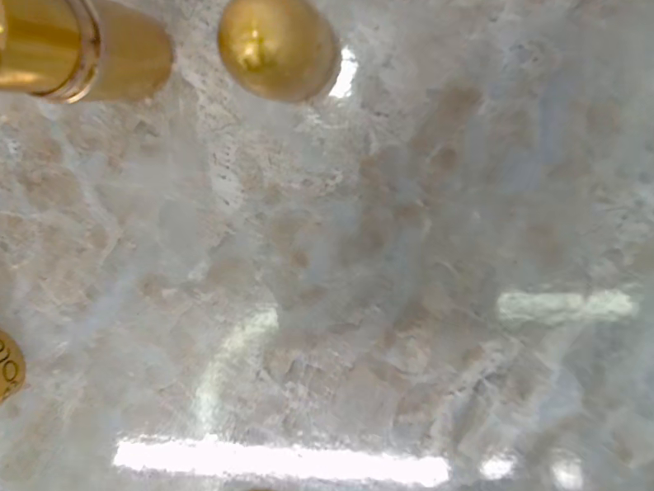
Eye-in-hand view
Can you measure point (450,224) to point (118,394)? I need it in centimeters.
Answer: 9.8 cm
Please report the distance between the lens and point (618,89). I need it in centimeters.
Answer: 12.0 cm
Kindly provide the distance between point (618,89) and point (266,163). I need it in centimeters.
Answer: 7.6 cm
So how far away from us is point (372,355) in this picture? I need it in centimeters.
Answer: 13.8 cm
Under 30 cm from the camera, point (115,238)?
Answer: yes
